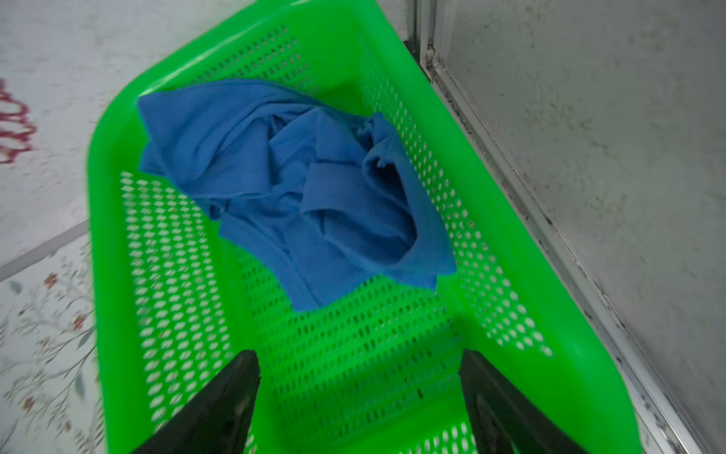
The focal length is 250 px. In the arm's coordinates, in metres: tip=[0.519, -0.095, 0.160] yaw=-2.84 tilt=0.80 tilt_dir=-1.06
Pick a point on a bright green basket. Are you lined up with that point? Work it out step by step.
Bright green basket: pixel (511, 275)
Going straight down, the gripper lands at: (390, 332)
Gap right in the picture ≈ 0.075 m
Gap up in the picture ≈ 0.034 m
Picture right, in the arm's axes = (cos(yaw), sin(yaw)) = (cos(-2.84), sin(-2.84)) = (-0.955, -0.297)
Picture up, in the arm's axes = (-sin(yaw), cos(yaw)) = (0.297, -0.955)
Move = gap right × picture right + gap up × picture up = 0.075 × (-0.955, -0.297) + 0.034 × (0.297, -0.955) = (-0.062, -0.055) m
Goal = tip + move = (0.519, -0.095) + (-0.062, -0.055) = (0.457, -0.150) m
Length of the move = √((-0.062)² + (-0.055)²) = 0.083 m
Lined up (within 0.02 m)? 0.083 ≥ 0.02, so no
